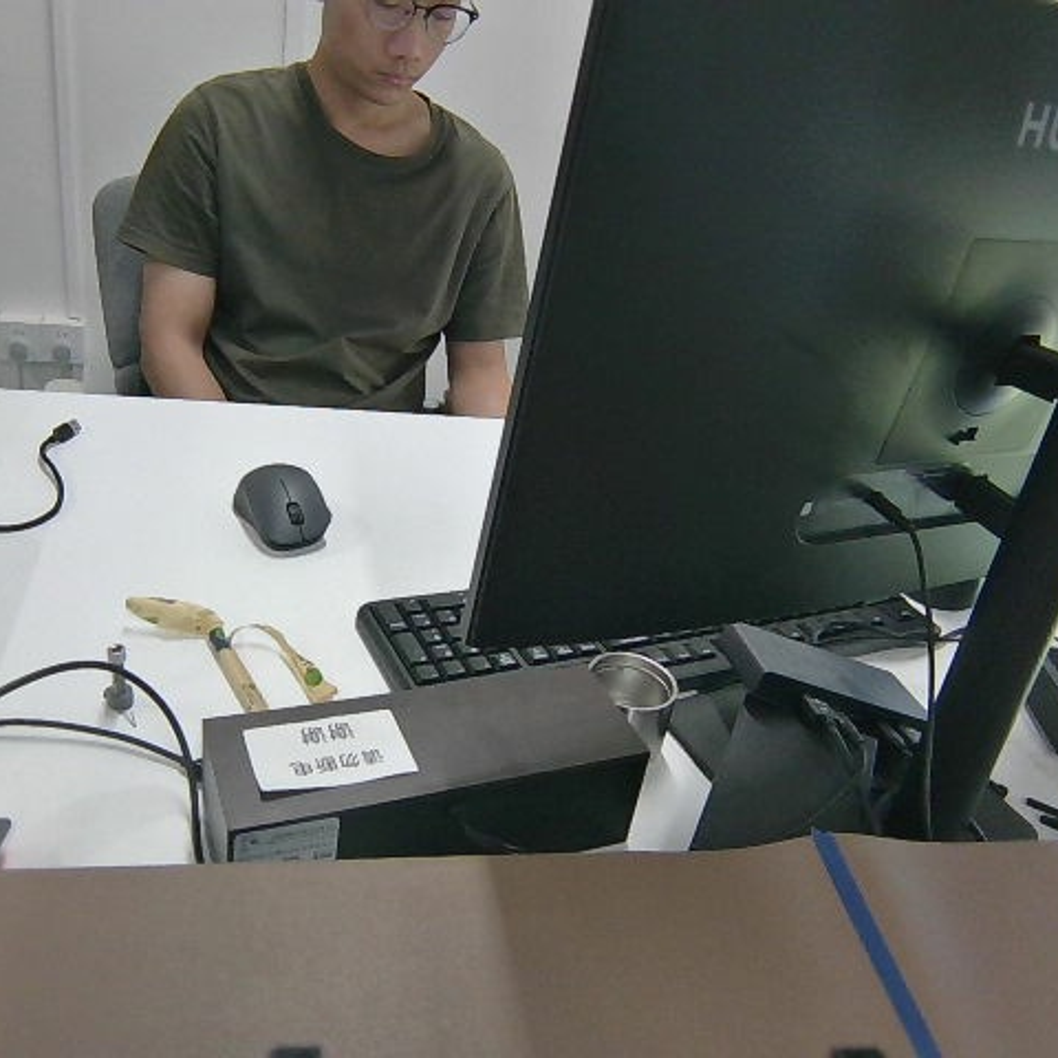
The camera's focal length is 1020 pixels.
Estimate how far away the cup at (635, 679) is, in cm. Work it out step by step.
Real span: about 5.8 cm
Edges: (616, 653), (669, 723)
Span in the image = sqrt((669 - 616)^2 + (723 - 653)^2) = 88 px
Distance from the camera = focal length * real span / span in the image = 1020 * 5.8 / 88 = 67.2 cm
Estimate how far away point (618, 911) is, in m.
0.409
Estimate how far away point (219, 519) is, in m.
0.830
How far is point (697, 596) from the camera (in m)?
0.532
